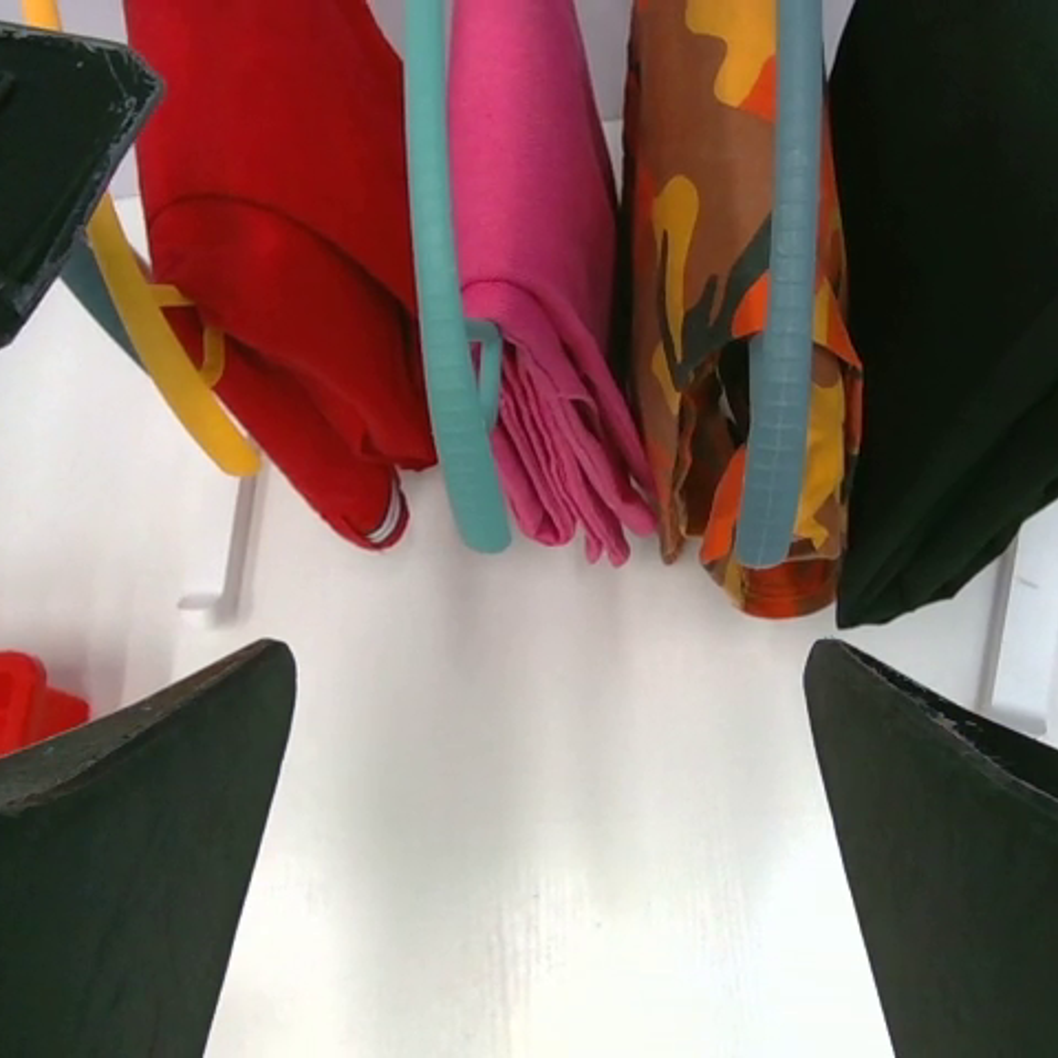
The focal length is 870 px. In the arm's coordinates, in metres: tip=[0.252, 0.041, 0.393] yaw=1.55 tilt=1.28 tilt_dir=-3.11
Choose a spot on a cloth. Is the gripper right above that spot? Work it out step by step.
Cloth: at (1032, 247)
Spot straight below the gripper: (662, 832)
Offset right in the picture ≈ 0.132 m
Offset up in the picture ≈ 0.141 m
Picture right, in the arm's axes = (cos(yaw), sin(yaw)) = (cos(1.55), sin(1.55)) = (0.021, 1.000)
Picture up, in the arm's axes = (-sin(yaw), cos(yaw)) = (-1.000, 0.021)
Move = offset right * picture right + offset up * picture up = 0.132 * (0.021, 1.000) + 0.141 * (-1.000, 0.021) = (-0.138, 0.135) m
Target = tip + move = (0.252, 0.041) + (-0.138, 0.135) = (0.114, 0.176) m
Distance to move = sqrt((-0.138)^2 + 0.135^2) = 0.193 m
Lined up (within 0.02 m)? 0.193 >= 0.02, so no
